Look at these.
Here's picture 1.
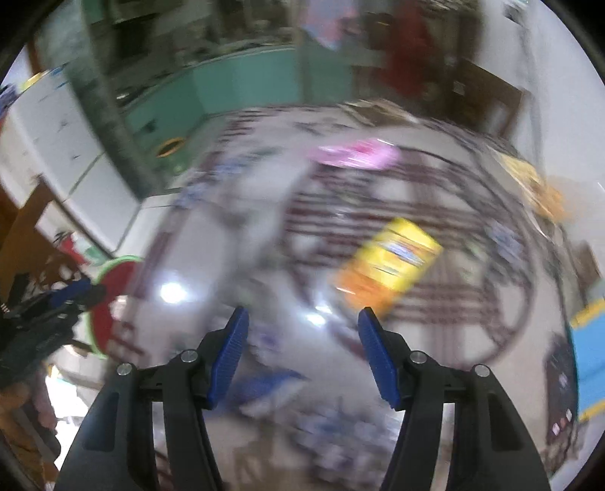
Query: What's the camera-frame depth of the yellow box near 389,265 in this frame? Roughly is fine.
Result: About 0.24 m.
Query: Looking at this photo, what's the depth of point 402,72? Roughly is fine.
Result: Point 402,72 sits about 0.68 m away.
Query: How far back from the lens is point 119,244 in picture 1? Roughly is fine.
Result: Roughly 1.38 m from the viewpoint.
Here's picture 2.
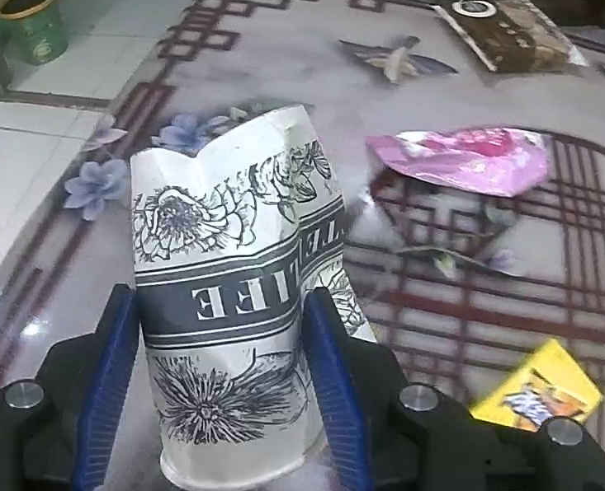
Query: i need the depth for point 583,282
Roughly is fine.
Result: It's 0.37 m away.
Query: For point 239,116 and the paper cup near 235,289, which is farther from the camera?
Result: Point 239,116 is the farther one.
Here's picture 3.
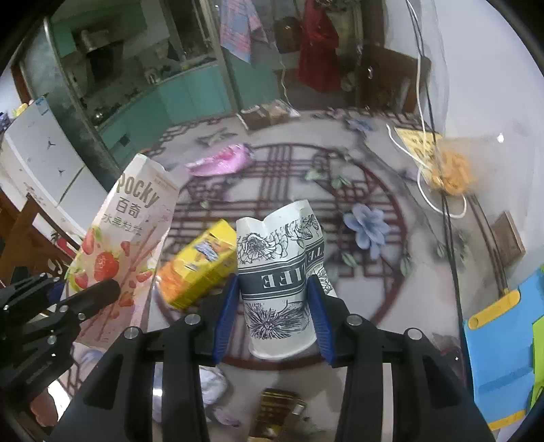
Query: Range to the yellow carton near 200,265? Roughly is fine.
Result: 0.26 m from the camera.
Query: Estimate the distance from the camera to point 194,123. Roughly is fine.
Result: Around 0.62 m.
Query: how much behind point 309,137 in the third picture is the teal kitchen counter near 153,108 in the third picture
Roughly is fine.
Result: 1.55 m behind.
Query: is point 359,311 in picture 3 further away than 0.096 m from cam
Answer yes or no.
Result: Yes.
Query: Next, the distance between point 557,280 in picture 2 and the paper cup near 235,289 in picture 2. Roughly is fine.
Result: Somewhere around 0.34 m.
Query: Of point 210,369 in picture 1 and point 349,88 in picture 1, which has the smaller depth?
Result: Point 210,369 in picture 1, by the look of it.
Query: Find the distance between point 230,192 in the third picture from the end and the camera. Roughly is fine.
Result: Point 230,192 in the third picture from the end sits about 0.38 m away.
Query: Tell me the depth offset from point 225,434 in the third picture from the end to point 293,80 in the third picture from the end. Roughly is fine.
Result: Point 293,80 in the third picture from the end is farther by 1.74 m.
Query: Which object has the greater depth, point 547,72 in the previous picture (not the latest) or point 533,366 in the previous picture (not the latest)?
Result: Point 547,72 in the previous picture (not the latest) is more distant.
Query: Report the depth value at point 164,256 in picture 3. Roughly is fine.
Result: 0.32 m from the camera.
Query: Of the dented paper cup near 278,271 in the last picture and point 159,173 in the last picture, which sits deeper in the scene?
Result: Point 159,173 in the last picture, I'd say.
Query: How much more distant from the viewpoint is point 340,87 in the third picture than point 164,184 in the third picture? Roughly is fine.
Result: Roughly 0.68 m farther from the camera.
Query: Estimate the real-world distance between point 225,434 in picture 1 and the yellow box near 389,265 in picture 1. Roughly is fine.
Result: Close to 0.27 m.
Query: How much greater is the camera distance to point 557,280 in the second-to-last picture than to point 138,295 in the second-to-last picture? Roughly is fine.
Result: Roughly 0.25 m farther from the camera.
